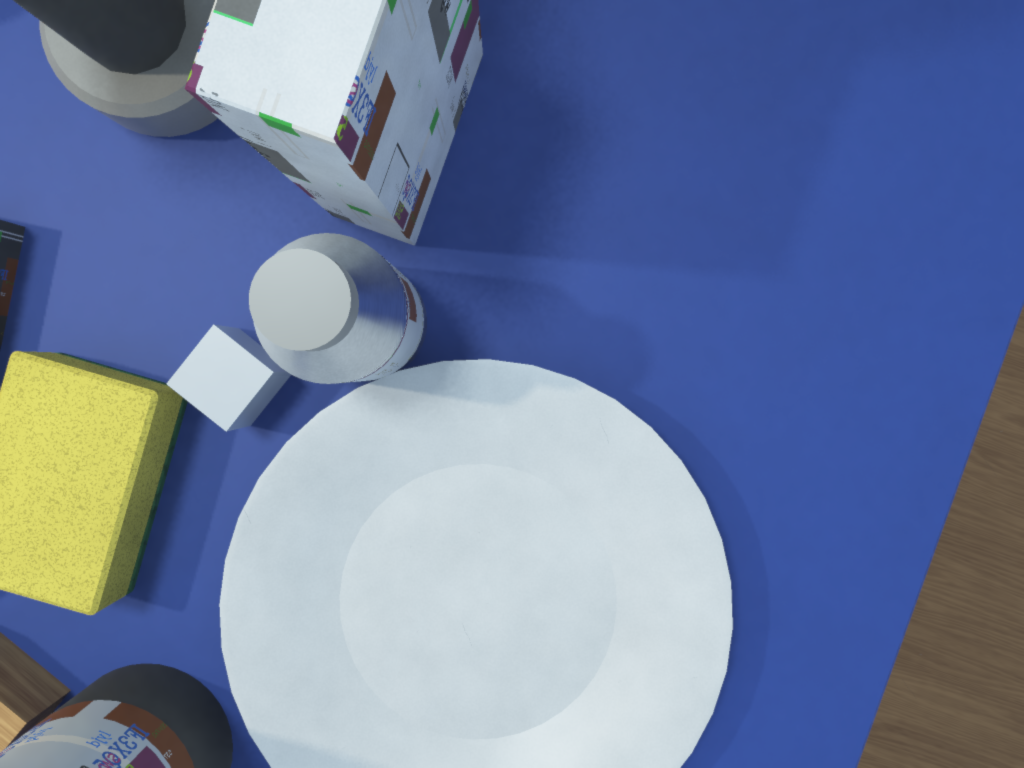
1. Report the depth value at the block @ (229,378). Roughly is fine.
about 33 cm
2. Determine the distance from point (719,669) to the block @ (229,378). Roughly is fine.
about 23 cm
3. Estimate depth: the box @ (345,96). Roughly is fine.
about 19 cm
